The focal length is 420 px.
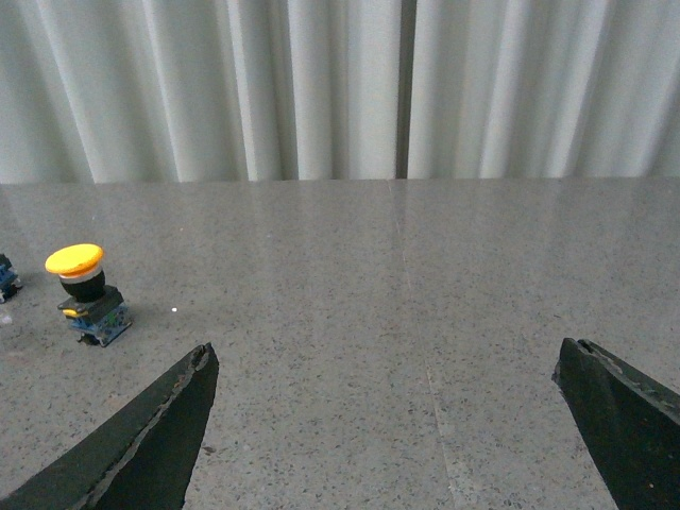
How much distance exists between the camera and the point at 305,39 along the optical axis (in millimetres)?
604

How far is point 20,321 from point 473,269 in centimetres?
43.4

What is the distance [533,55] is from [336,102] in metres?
0.301

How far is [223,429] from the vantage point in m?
0.273

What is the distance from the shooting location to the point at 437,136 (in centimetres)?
67.5

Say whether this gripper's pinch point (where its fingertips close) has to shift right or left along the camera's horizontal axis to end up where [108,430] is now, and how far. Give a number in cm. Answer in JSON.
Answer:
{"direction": "left", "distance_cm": 4.6}

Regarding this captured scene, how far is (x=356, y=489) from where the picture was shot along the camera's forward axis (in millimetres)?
238

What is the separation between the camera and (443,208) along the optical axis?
1.906 feet

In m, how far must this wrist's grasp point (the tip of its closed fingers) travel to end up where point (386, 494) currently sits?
0.174

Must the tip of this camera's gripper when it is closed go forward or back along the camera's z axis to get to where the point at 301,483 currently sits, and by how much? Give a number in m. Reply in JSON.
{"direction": "forward", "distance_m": 0.141}

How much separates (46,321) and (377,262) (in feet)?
1.044

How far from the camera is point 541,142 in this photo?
69.0 centimetres

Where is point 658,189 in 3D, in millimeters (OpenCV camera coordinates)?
(486, -108, 640)

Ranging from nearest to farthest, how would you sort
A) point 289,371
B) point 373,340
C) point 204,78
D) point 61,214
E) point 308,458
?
point 308,458, point 289,371, point 373,340, point 61,214, point 204,78

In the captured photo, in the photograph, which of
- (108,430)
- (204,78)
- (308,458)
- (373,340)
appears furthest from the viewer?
(204,78)

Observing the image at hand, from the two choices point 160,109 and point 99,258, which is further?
point 160,109

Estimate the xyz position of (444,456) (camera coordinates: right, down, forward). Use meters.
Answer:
(0.063, 0.119, 0.255)

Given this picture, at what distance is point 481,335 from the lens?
352mm

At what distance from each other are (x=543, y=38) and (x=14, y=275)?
731 millimetres

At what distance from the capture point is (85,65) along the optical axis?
621 mm

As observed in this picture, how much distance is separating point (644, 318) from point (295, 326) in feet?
1.006

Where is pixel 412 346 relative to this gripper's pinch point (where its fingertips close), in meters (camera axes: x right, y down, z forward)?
(0.050, 0.047, 0.240)

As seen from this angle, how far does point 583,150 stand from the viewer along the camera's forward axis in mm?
699

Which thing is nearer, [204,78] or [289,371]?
[289,371]

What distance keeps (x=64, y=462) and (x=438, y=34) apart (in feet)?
2.166

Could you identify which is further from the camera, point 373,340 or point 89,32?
point 89,32

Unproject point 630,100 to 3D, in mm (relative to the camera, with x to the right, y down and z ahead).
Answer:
(455, -251, 657)
